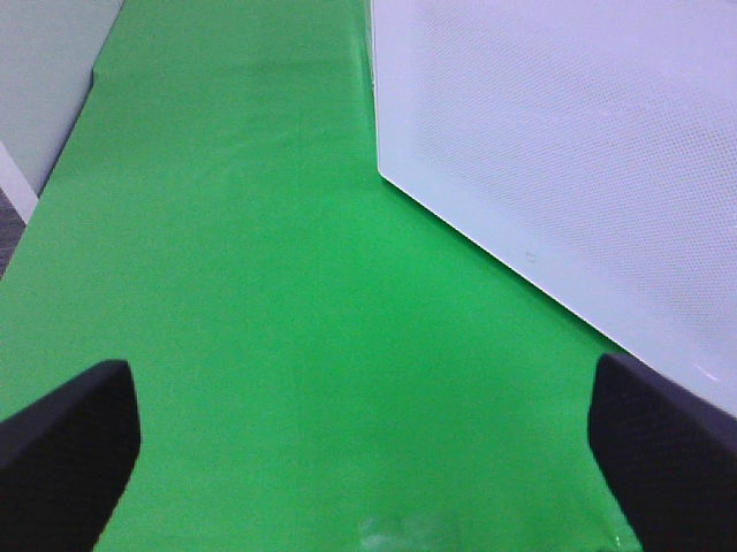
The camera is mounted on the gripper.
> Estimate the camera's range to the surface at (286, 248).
50.7 cm.
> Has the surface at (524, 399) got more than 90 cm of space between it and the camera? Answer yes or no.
No.
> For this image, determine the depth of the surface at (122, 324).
46.0 cm.
